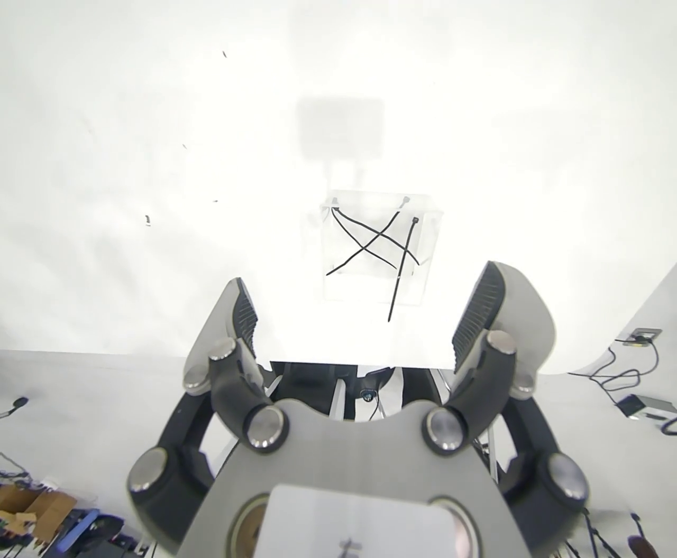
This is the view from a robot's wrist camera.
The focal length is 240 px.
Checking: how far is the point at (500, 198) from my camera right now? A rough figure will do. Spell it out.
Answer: Twenty-one centimetres.
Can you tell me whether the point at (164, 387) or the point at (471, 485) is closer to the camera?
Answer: The point at (471, 485).
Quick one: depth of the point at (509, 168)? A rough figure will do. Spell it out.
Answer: Nineteen centimetres.
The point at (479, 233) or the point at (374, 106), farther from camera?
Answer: The point at (479, 233).
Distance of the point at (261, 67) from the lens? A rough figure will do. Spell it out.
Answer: Seventeen centimetres.
